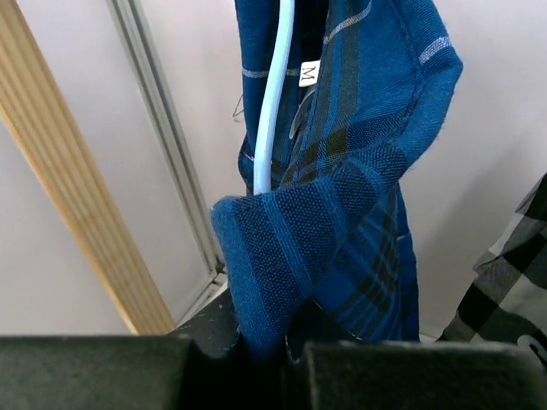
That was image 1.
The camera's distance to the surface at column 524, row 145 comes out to 393 millimetres.
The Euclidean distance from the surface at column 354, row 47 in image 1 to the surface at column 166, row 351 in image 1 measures 107 millimetres.
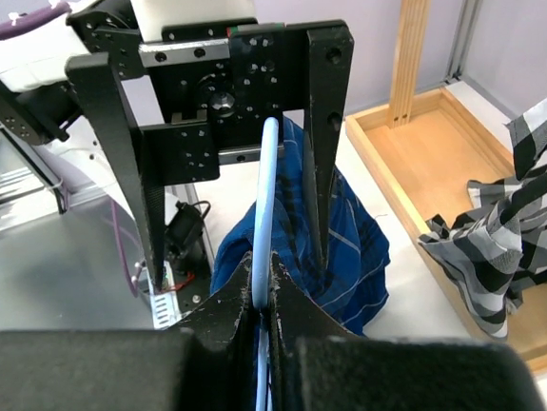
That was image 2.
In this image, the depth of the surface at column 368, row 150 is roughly 761 millimetres.
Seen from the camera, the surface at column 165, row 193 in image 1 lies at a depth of 667 millimetres.
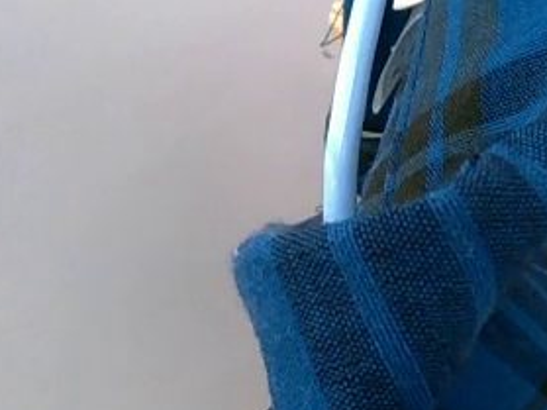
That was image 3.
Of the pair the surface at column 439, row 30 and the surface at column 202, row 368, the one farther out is the surface at column 202, row 368.
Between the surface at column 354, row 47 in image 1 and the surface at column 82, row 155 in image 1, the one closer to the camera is the surface at column 354, row 47 in image 1.
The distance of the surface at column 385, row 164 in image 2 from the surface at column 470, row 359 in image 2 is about 724 millimetres.
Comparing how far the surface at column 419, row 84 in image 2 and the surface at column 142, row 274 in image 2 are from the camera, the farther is the surface at column 419, row 84 in image 2.
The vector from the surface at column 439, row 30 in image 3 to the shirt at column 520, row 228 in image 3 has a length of 53 millimetres.
